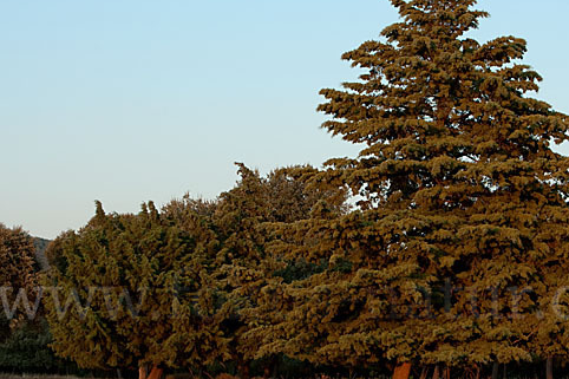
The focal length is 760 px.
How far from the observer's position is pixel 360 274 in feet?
55.9

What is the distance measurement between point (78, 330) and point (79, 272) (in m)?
2.46

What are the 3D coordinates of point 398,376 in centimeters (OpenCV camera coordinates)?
(294, 481, 1952)

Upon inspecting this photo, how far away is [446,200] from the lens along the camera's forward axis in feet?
64.7

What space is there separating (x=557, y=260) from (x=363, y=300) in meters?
5.00

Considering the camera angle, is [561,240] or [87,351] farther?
[87,351]

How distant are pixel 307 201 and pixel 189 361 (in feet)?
69.2

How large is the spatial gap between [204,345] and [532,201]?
1460 cm

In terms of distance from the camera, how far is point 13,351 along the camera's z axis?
4986 cm

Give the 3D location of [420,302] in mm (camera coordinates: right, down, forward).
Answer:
(3096, 2574, 17193)

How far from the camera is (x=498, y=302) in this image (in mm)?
18084

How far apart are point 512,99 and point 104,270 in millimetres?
17359

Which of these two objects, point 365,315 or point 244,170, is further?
point 244,170

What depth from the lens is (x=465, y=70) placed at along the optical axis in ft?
61.9

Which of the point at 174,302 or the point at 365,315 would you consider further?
the point at 174,302

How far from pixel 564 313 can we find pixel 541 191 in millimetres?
3065

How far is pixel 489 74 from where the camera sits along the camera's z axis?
18.2 m

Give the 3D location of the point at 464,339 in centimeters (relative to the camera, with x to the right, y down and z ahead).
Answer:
(418, 348, 1755)

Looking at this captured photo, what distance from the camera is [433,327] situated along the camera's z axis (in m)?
17.6

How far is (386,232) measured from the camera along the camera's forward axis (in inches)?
690

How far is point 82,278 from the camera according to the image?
29193 mm
